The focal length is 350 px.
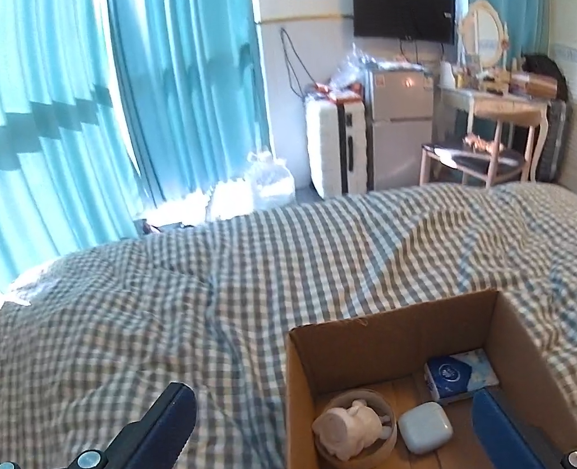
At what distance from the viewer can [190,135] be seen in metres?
2.19

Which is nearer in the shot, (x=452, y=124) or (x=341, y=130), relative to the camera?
(x=341, y=130)

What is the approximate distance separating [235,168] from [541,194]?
6.581 ft

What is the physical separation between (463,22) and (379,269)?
90.36 inches

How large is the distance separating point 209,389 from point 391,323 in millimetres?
216

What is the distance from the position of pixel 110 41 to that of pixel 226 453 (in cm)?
227.3

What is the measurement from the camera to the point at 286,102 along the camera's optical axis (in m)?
2.13

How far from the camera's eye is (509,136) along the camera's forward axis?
2.24 meters

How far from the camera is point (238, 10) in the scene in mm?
1846

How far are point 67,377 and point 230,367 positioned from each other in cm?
21.4

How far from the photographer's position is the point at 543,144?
78.72 inches

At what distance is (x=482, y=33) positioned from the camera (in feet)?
6.14

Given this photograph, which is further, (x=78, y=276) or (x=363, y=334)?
(x=78, y=276)

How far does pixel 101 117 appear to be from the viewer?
5.318 ft

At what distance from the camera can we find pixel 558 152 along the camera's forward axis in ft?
6.60

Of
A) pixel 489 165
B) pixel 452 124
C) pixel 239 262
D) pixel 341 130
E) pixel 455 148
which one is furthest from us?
pixel 452 124

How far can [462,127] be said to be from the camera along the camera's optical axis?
83.24 inches

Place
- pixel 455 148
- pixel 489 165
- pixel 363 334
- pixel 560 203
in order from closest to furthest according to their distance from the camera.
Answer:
pixel 363 334 → pixel 560 203 → pixel 489 165 → pixel 455 148

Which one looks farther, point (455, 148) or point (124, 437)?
point (455, 148)

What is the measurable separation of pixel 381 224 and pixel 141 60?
6.613 ft

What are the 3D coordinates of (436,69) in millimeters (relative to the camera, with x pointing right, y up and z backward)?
(965, 1186, -2048)

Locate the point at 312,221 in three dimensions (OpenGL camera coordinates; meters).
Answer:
(0.042, 0.023, -0.614)

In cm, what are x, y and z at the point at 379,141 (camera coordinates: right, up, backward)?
(50.9, 55.5, -191.2)
